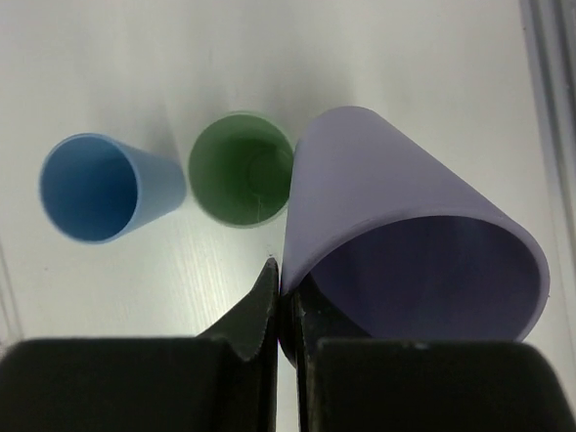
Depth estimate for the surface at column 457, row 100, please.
The surface at column 457, row 100 sits about 383 millimetres away.
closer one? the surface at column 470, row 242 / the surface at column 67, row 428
The closer one is the surface at column 67, row 428.
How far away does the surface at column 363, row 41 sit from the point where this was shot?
It's about 387 millimetres away.
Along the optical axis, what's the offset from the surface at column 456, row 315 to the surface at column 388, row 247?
Around 45 millimetres deeper.
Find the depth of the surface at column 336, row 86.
The camera is 393 millimetres from the surface at column 336, row 86.
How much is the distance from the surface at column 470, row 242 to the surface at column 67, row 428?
Looks like 157 millimetres.
